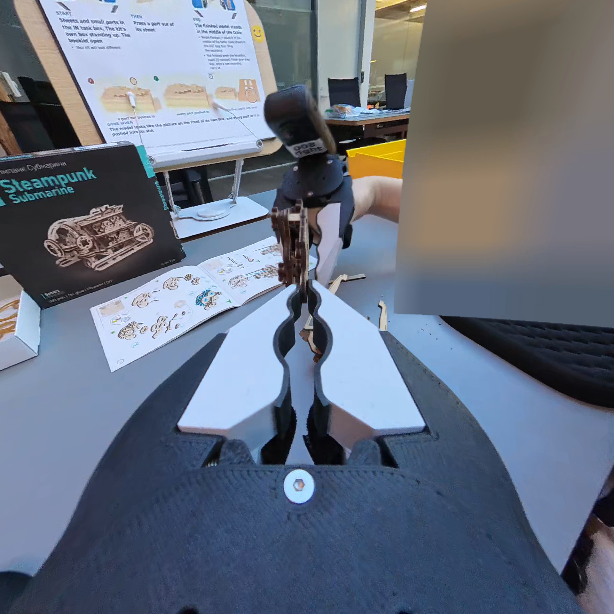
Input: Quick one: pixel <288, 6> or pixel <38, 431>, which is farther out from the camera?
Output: Pixel <288, 6>
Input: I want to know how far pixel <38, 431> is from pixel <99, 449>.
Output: 6.5 centimeters
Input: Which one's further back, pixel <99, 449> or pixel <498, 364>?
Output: Pixel <498, 364>
